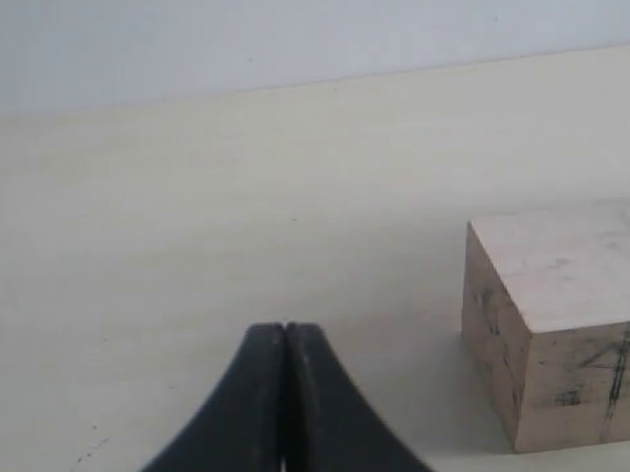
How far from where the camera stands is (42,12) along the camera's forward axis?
60.7 centimetres

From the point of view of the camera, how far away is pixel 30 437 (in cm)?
33.5

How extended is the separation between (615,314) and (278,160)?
12.96 inches

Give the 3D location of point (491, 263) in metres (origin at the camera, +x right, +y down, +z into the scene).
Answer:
(0.080, 0.012, 0.294)

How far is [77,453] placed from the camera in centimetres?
32.5

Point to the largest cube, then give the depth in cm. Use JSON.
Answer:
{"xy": [580, 320], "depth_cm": 26.0}

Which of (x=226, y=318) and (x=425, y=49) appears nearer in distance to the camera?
(x=226, y=318)

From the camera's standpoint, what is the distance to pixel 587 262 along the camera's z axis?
0.288 meters

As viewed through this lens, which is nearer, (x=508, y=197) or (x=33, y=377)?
(x=33, y=377)

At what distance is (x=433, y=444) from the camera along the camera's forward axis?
306 mm

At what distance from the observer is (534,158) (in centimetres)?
49.4

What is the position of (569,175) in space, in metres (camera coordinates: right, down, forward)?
(0.182, -0.044, 0.469)

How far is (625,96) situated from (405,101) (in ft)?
0.612

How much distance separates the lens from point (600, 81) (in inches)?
23.30

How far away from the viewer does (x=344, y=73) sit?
0.657m

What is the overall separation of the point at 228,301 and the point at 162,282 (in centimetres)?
5.3

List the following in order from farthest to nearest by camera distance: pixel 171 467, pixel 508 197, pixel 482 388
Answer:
pixel 508 197
pixel 482 388
pixel 171 467

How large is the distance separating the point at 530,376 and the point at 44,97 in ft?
1.876
